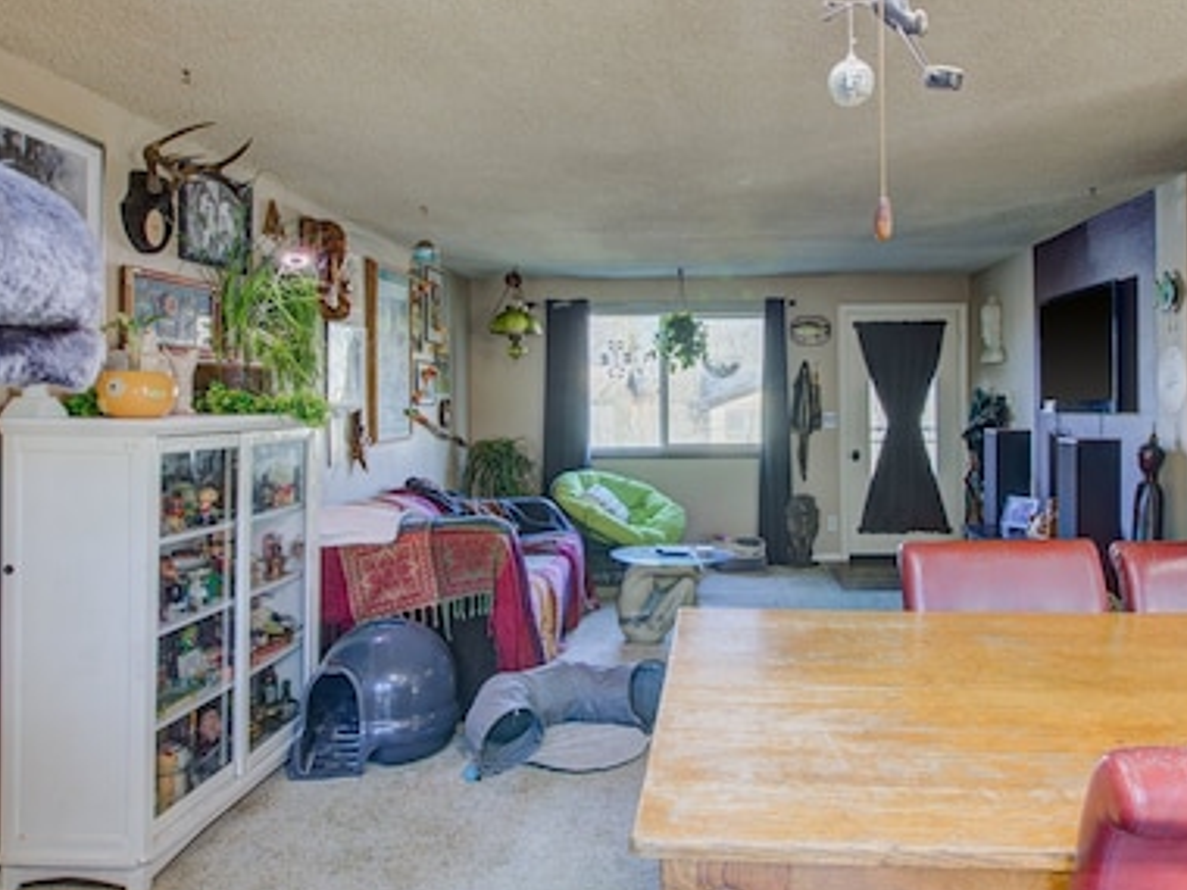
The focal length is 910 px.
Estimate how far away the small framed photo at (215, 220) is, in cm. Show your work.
Edges: (216, 173), (216, 268)
Actual size: about 33.3 cm
Size in the image = 268 - 173 = 95 px
Distance = focal length * actual size / size in the image = 910 * 33.3 / 95 = 319.0 cm
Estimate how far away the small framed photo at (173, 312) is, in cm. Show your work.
Edges: (118, 307), (216, 307)
Actual size: about 32.2 cm
Size in the image = 216 - 118 = 98 px
Distance = focal length * actual size / size in the image = 910 * 32.2 / 98 = 299.0 cm
